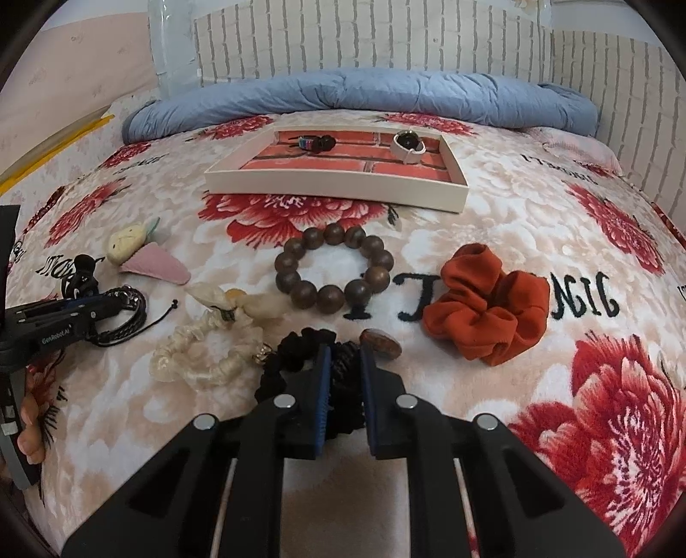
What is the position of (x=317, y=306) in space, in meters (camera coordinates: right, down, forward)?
(-0.018, 0.017, 0.184)

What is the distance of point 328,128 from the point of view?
44.2cm

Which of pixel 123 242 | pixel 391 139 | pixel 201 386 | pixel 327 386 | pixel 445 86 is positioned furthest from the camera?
pixel 445 86

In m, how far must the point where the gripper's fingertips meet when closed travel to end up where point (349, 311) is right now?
0.055

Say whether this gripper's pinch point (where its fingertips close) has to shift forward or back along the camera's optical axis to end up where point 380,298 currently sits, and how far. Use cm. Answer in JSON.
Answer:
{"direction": "forward", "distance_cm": 6.0}

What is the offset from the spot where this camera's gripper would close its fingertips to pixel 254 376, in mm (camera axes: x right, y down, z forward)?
(-52, 17, 8)

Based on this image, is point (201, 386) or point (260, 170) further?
point (260, 170)

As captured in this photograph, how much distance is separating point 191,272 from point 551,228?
40.1cm

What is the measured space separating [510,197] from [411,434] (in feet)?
1.152

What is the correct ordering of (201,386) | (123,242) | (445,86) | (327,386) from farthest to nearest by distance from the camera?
(445,86) > (123,242) > (201,386) > (327,386)

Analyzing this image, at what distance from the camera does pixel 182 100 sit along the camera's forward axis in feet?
2.400

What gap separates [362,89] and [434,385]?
863 mm

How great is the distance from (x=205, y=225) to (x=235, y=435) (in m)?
0.263

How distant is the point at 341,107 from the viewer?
2.398 feet

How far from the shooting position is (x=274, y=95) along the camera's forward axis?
70.2 cm

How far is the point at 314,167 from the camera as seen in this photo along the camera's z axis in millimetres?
357

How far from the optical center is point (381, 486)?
0.093 metres

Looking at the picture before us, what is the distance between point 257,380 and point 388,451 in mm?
96

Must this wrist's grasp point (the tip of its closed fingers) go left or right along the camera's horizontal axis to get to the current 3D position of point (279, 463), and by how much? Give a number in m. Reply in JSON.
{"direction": "left", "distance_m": 0.017}

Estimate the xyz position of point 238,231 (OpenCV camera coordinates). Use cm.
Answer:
(-10.7, -5.1, 25.2)

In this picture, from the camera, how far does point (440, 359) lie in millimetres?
148

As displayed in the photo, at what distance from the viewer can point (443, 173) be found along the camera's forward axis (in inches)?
13.68

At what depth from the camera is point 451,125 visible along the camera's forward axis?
601 mm

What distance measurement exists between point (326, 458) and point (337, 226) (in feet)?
0.597

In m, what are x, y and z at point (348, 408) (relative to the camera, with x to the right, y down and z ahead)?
(0.002, 0.054, 0.105)

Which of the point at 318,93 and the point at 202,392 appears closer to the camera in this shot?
the point at 202,392

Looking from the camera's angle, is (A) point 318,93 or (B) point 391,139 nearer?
(B) point 391,139
